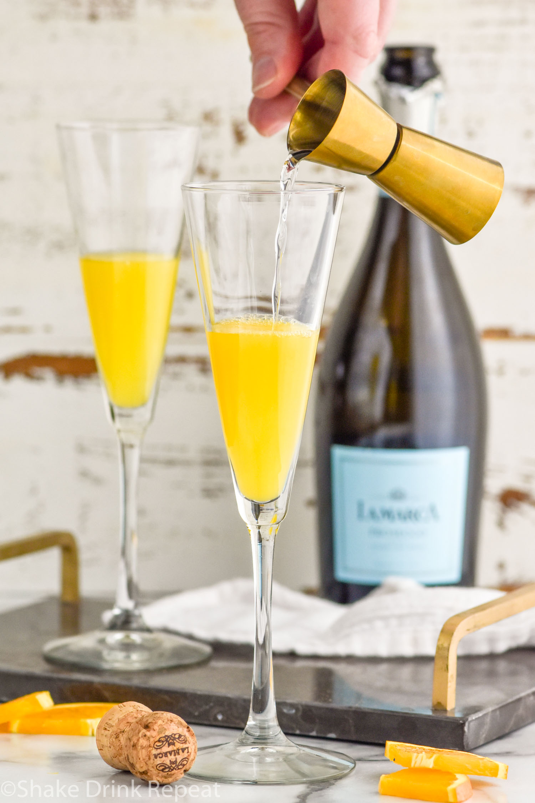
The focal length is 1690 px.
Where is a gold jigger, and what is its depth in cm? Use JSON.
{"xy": [395, 156], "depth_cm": 66.8}
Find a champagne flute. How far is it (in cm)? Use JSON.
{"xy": [265, 408], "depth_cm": 69.0}
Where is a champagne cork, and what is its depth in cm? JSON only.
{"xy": [146, 742], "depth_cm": 66.9}
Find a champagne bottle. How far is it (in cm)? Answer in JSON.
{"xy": [400, 392], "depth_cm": 96.3}
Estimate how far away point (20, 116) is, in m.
1.095
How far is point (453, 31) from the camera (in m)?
1.047
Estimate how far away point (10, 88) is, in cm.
109.6
